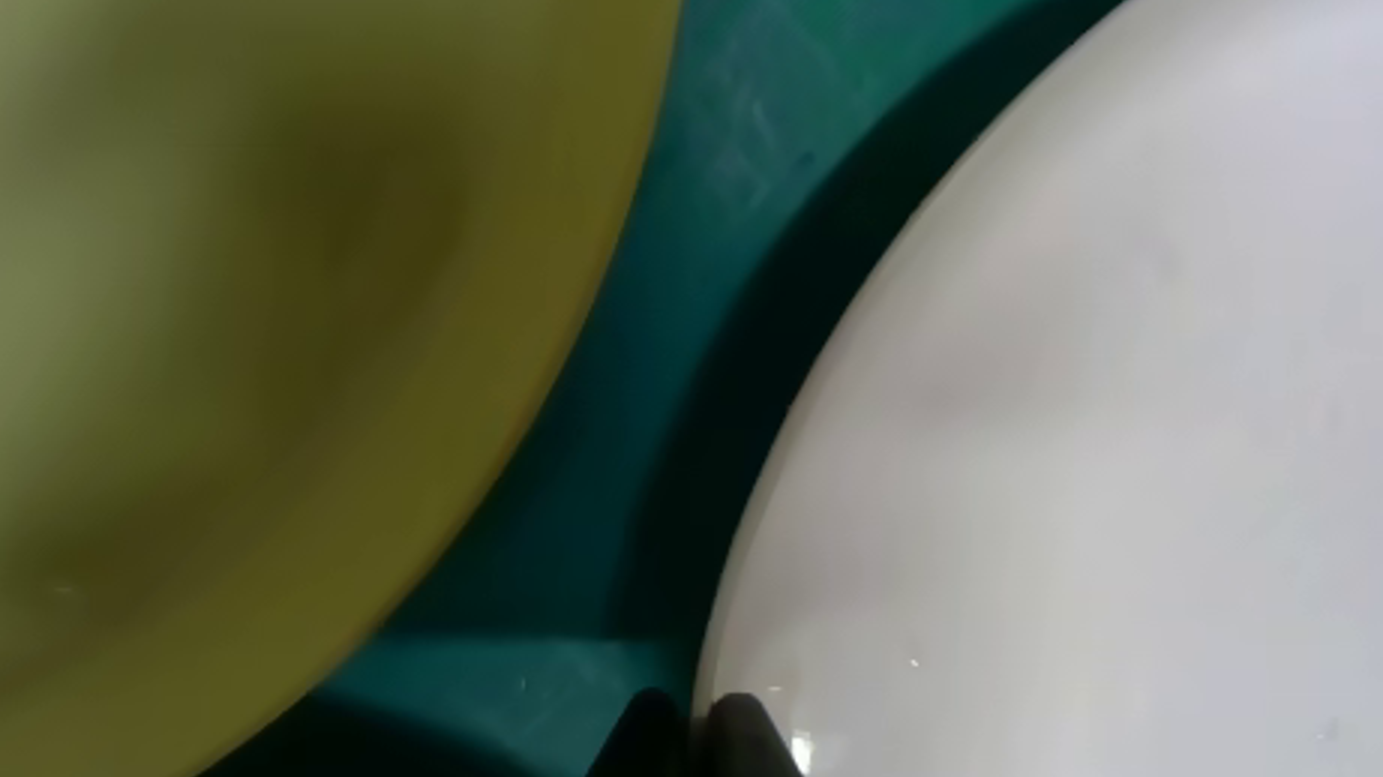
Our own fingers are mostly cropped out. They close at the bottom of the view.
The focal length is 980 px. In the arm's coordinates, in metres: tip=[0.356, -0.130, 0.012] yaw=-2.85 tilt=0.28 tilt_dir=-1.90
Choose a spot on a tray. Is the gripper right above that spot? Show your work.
Tray: pixel (628, 529)
Going straight down, the gripper lands at: (663, 664)
Error right in the image ≈ -0.003 m
Error up in the image ≈ 0.017 m
Image right, in the arm's axes = (cos(yaw), sin(yaw)) = (cos(-2.85), sin(-2.85)) = (-0.958, -0.287)
Image up, in the arm's axes = (-sin(yaw), cos(yaw)) = (0.287, -0.958)
Move = error right · image right + error up · image up = -0.003 · (-0.958, -0.287) + 0.017 · (0.287, -0.958) = (0.008, -0.015) m
New position = tip + move = (0.356, -0.130) + (0.008, -0.015) = (0.364, -0.145) m
Length of the move = √(0.008² + (-0.015)²) = 0.017 m
Lined up (within 0.02 m)? 0.017 < 0.02, so yes
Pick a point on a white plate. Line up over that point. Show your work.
White plate: pixel (1231, 394)
Going straight down, the gripper lands at: (663, 664)
Error right in the image ≈ 0.066 m
Error up in the image ≈ 0.030 m
Image right, in the arm's axes = (cos(yaw), sin(yaw)) = (cos(-2.85), sin(-2.85)) = (-0.958, -0.287)
Image up, in the arm's axes = (-sin(yaw), cos(yaw)) = (0.287, -0.958)
Move = error right · image right + error up · image up = 0.066 · (-0.958, -0.287) + 0.030 · (0.287, -0.958) = (-0.055, -0.048) m
New position = tip + move = (0.356, -0.130) + (-0.055, -0.048) = (0.301, -0.178) m
Length of the move = √((-0.055)² + (-0.048)²) = 0.073 m
Already lined up (within 0.02 m)? 0.073 ≥ 0.02, so no
